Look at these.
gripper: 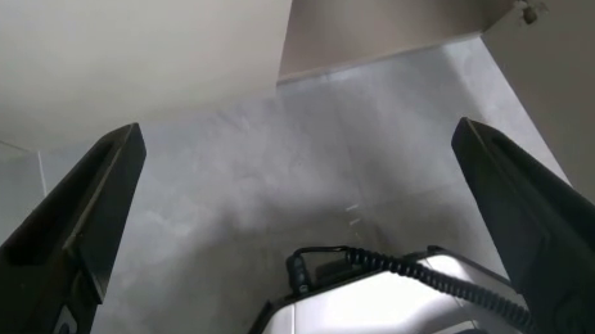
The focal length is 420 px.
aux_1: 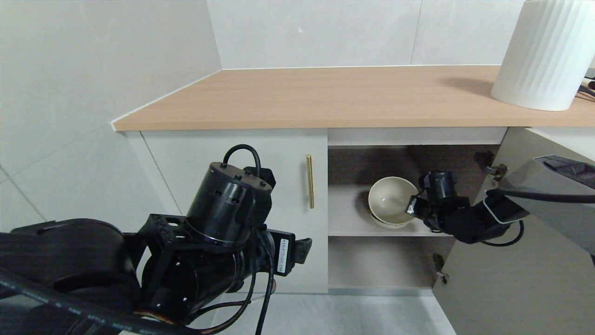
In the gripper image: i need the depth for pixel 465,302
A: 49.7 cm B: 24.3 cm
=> A
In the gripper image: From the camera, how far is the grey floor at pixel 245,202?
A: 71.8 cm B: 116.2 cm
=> A
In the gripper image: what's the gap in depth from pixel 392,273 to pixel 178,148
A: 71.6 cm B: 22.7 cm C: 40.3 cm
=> B
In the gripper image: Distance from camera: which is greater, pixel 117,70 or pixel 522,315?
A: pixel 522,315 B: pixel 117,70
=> A
